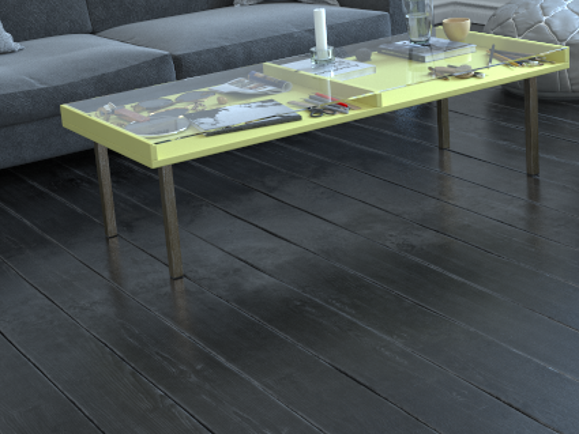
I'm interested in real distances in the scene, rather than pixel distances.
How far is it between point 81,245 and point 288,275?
689 millimetres

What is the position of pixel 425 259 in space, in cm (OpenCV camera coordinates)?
(35, 11, 318)

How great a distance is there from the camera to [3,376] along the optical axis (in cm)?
269

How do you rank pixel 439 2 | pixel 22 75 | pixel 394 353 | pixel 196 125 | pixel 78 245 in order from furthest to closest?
pixel 196 125, pixel 439 2, pixel 22 75, pixel 78 245, pixel 394 353

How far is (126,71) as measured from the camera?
13.6ft

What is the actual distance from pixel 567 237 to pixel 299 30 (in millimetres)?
1612

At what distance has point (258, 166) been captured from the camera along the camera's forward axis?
4.09m

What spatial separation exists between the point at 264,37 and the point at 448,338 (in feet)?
6.54

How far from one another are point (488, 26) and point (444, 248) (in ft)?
5.80

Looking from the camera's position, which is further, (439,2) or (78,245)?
(439,2)

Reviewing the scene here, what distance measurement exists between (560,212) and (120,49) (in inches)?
66.9

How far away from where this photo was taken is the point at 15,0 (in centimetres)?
463

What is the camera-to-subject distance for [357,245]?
3312 mm

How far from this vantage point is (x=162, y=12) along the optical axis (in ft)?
16.3

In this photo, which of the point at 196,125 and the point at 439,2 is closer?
the point at 439,2

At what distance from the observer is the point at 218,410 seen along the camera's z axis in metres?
2.47

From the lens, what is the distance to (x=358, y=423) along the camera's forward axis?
7.83ft

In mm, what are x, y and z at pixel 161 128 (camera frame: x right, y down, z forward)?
(-1184, -819, 11008)

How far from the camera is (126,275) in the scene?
322cm

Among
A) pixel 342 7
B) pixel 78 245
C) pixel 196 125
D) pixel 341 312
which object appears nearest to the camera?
pixel 341 312

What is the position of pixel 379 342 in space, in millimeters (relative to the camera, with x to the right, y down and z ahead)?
(197, 276, 2721)

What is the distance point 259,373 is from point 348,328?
0.28 m
